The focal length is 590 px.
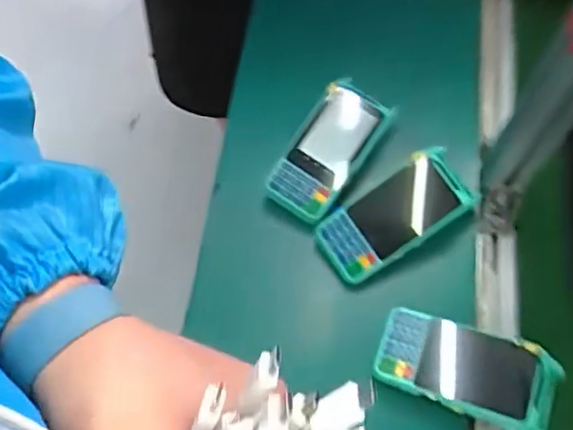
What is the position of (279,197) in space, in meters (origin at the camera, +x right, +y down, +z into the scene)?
(-0.007, -0.019, 0.659)

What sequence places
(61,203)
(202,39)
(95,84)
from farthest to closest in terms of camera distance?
(95,84), (202,39), (61,203)

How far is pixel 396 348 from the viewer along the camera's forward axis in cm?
56.8

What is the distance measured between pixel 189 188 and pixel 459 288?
3.990 ft

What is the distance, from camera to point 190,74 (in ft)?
4.685

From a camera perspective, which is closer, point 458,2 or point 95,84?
point 458,2

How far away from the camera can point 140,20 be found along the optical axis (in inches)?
53.53

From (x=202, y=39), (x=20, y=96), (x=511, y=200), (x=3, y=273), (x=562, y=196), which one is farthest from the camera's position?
(x=202, y=39)

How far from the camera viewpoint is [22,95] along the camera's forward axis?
31.4 cm

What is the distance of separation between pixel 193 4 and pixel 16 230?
1.146 metres

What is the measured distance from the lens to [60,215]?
25.8 centimetres

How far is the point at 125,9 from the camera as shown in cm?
136.3

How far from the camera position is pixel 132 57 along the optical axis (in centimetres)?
147.9

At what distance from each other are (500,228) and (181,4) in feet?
2.996

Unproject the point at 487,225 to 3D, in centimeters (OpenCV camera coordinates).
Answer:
(22.0, 1.2, 65.2)

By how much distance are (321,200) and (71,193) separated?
404 millimetres

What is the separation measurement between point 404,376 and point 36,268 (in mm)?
405

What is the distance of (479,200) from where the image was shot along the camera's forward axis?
64.7 centimetres

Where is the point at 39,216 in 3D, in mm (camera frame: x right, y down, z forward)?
(-105, 1, 252)

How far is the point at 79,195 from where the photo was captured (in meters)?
0.267

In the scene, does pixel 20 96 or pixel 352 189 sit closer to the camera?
pixel 20 96

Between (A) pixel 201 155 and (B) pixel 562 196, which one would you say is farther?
(A) pixel 201 155
